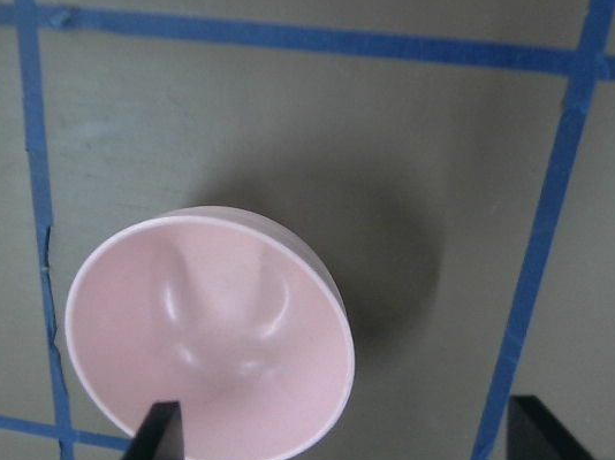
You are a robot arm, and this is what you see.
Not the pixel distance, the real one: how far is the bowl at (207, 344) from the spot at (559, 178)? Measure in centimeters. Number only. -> 18.3
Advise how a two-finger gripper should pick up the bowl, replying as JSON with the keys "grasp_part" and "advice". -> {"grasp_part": "rim", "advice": "Put one finger inside and one outside the wall, close gently, and lift slowly while keeping it level."}
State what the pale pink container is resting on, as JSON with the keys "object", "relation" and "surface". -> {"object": "pale pink bowl", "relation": "on", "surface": "grey surface marked with blue lines"}
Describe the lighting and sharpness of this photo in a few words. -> Dim, soft light; slightly blurry
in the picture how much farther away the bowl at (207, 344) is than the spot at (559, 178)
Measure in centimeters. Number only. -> 4.7
